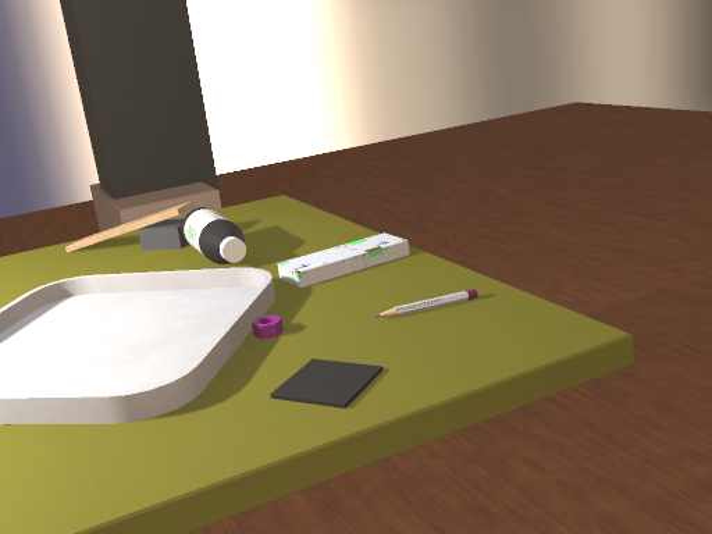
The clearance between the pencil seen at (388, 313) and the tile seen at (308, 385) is 96 mm.
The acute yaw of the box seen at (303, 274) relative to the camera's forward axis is 61 deg.
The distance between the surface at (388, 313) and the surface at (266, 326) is 119 mm.
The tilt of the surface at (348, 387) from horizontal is 1 deg.
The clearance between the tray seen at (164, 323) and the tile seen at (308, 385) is 67 mm.
